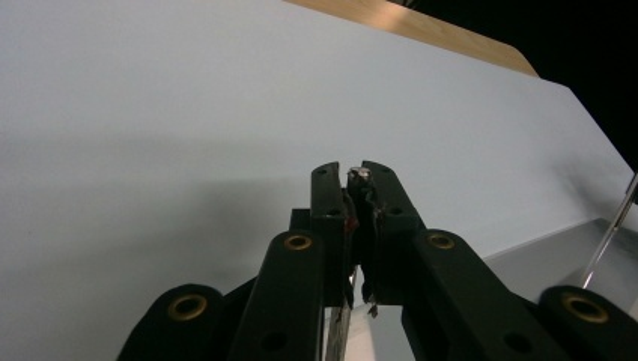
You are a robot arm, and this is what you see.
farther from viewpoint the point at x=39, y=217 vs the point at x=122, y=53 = the point at x=122, y=53
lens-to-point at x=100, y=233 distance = 10.1 centimetres
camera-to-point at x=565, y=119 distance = 41.1 centimetres
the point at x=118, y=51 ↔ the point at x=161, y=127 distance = 4.0 centimetres
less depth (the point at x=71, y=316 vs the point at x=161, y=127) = the point at x=71, y=316
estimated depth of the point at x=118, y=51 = 13.6 centimetres
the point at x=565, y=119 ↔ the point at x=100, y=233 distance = 50.0 centimetres
